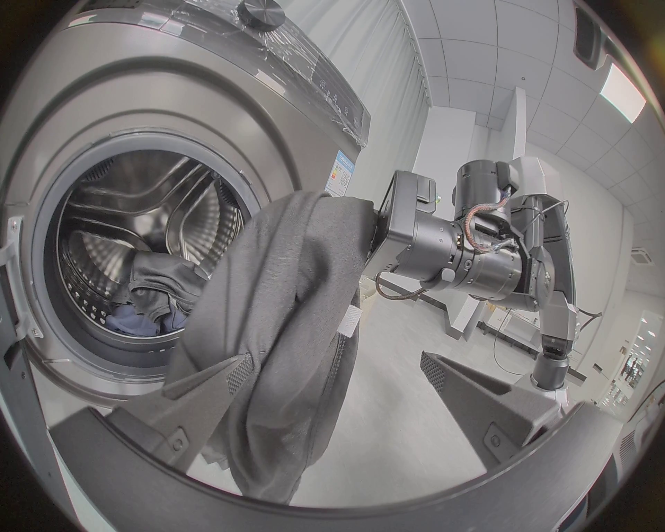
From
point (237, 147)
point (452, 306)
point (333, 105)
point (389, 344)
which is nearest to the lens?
point (237, 147)

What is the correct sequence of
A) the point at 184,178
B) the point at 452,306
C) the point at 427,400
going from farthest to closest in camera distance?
1. the point at 452,306
2. the point at 427,400
3. the point at 184,178

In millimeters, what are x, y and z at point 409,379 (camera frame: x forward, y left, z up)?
(776, -395, -582)

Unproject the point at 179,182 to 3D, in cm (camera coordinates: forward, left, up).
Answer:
(31.2, 34.8, 19.2)

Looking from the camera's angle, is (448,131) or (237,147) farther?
(448,131)

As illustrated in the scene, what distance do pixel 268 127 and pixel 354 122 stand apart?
17.6 cm

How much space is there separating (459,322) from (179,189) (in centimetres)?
205.4

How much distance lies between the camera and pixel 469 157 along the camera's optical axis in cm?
186.6

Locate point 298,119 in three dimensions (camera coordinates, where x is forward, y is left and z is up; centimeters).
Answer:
(19.8, 4.5, 19.7)

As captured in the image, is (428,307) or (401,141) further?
(428,307)

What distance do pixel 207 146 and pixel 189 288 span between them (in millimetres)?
238

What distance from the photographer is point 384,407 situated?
58.5cm

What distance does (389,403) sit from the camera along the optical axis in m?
0.60

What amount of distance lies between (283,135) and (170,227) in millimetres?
343

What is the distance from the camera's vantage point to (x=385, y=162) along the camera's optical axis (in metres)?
1.57

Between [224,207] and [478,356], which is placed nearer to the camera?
[224,207]

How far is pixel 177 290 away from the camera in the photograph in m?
0.24

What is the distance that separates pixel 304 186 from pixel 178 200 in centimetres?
31.6

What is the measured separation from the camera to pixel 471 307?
54.82 inches

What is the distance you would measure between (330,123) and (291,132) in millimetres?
78

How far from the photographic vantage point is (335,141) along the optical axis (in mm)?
267

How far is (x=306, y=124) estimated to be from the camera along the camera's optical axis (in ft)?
0.69

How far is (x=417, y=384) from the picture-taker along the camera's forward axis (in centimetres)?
75.1
